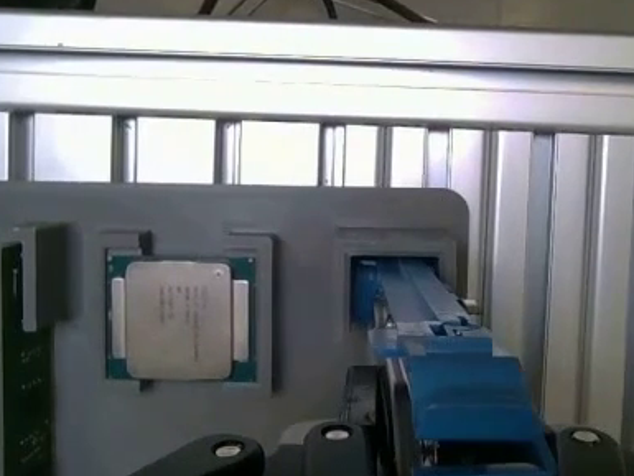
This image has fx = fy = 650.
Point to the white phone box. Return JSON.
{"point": null}
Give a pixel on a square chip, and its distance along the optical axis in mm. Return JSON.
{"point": [181, 317], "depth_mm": 234}
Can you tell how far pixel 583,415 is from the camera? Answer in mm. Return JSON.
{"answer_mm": 246}
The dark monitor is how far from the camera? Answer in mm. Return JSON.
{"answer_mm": null}
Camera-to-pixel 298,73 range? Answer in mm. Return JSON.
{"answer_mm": 243}
